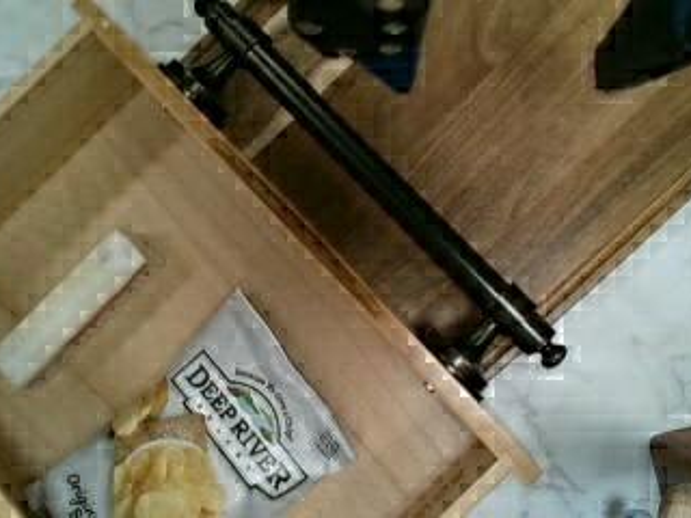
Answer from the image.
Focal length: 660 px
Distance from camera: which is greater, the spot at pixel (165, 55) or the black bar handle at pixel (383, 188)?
the spot at pixel (165, 55)

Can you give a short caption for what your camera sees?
Chip bag and pale block in a drawer

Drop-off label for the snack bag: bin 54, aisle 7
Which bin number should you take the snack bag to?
The snack bag should go to bin 54.

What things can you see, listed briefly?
Drawer, dark handle, chip bag, pale block

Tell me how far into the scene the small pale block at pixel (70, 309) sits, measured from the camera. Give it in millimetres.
429 millimetres

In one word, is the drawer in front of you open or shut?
Open

